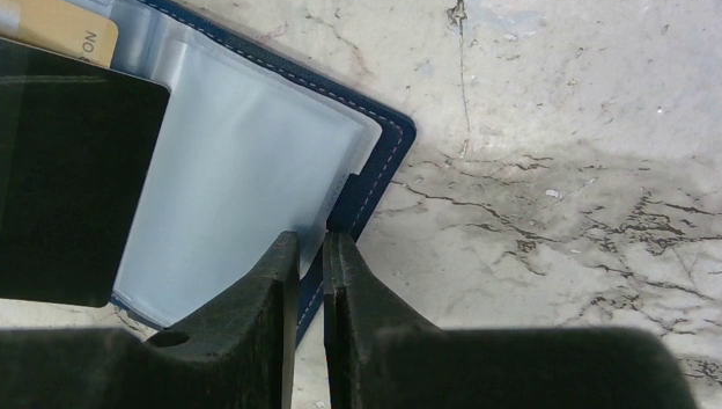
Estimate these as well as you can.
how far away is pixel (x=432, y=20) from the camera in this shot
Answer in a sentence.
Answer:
From the viewpoint of this photo, pixel (x=432, y=20) is 12.8 cm away.
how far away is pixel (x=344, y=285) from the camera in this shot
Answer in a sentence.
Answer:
From the viewpoint of this photo, pixel (x=344, y=285) is 10.2 cm away.
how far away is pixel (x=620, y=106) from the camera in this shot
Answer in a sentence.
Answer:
From the viewpoint of this photo, pixel (x=620, y=106) is 13.4 cm away.
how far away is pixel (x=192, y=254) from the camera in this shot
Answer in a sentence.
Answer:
From the viewpoint of this photo, pixel (x=192, y=254) is 16.0 cm away.
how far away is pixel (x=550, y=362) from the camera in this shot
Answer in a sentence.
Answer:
From the viewpoint of this photo, pixel (x=550, y=362) is 3.4 cm away.
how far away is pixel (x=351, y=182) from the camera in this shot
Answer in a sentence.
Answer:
From the viewpoint of this photo, pixel (x=351, y=182) is 14.6 cm away.
